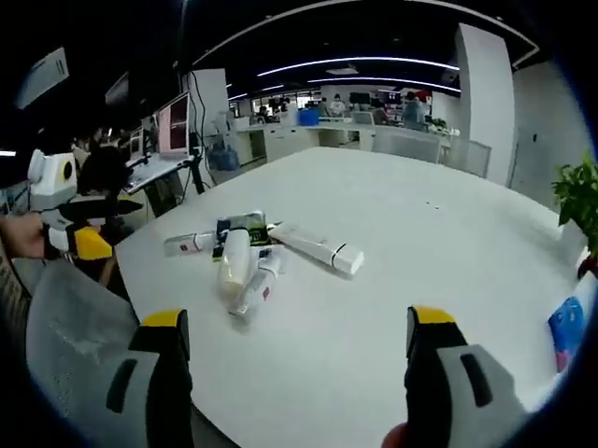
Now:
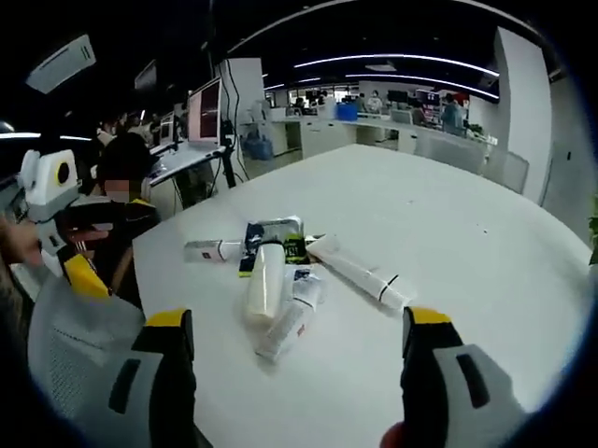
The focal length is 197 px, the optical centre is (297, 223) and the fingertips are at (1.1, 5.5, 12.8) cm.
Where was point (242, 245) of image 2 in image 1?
[214, 236]
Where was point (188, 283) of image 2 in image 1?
[169, 273]
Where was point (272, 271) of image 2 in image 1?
[239, 249]
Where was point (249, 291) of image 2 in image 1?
[221, 270]
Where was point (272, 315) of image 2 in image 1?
[240, 282]
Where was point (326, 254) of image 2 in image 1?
[284, 235]
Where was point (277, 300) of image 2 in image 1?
[245, 271]
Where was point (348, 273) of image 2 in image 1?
[304, 248]
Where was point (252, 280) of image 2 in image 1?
[223, 261]
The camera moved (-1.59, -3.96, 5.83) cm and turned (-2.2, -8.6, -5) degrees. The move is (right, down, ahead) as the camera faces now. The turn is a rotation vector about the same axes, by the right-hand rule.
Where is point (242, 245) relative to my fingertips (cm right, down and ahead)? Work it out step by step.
Match in image 1: (214, 236)
Lens distortion: small
With the camera's turn undone = (214, 236) rotated by (2.2, 8.6, 5) degrees = (247, 222)
Parallax in y = 222 - 245 = -23 px
Pixels from centre = 222 - 223 = -1 px
Depth = (focal length * move down - pixels from centre * move ahead) / parallax = (197 * (-3.96) - (-1) * 5.83) / (-23) = (-780.12 - (-5.83)) / (-23) = -774.29 / (-23) = 33.7 cm
Right of the camera: about -9.7 cm
Down from the camera: about 3.8 cm
Offset = (right, down, depth) - fingertips = (-9.7, 3.8, 33.7) - (1.1, 5.5, 12.8) = (-10.8, -1.7, 20.9) cm
Between the fingers? no
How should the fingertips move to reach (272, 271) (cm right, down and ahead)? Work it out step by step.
Match in image 1: (239, 249)
Lens distortion: small
With the camera's turn undone = (239, 249) rotated by (2.2, 8.6, 5) degrees = (268, 237)
Parallax in y = 237 - 271 = -34 px
Pixels from centre = 237 - 223 = 14 px
Depth = (focal length * move down - pixels from centre * move ahead) / parallax = (197 * (-3.96) - 14 * 5.83) / (-34) = (-780.12 - 81.62) / (-34) = -861.74 / (-34) = 25.3 cm
Right of the camera: about -3.3 cm
Down from the camera: about 6.4 cm
Offset = (right, down, depth) - fingertips = (-3.3, 6.4, 25.3) - (1.1, 5.5, 12.8) = (-4.4, 0.9, 12.5) cm
Between the fingers? no
